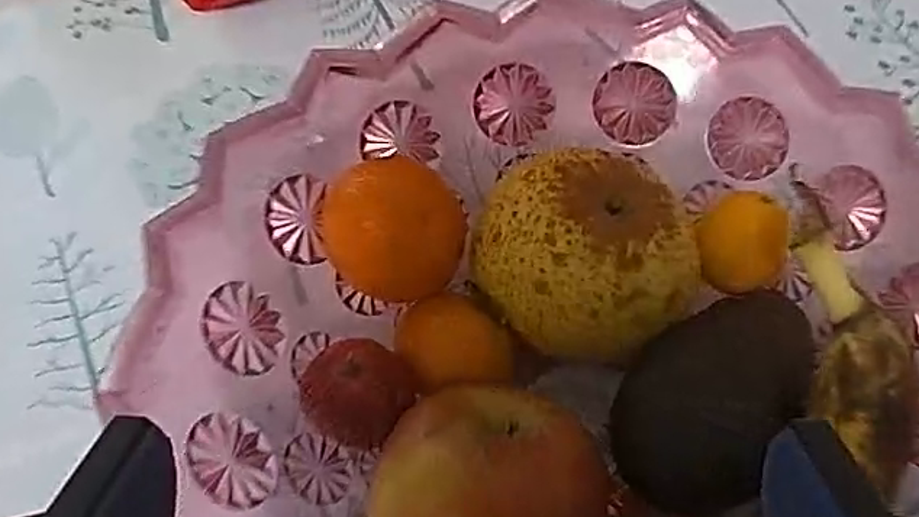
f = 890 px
If this photo were flipped left to right, which half would the avocado appear in, right or left?
Answer: Left
A hand sweeping in sideways from the left side of the frame would come level with which one first, the avocado or the apple?
Answer: The apple
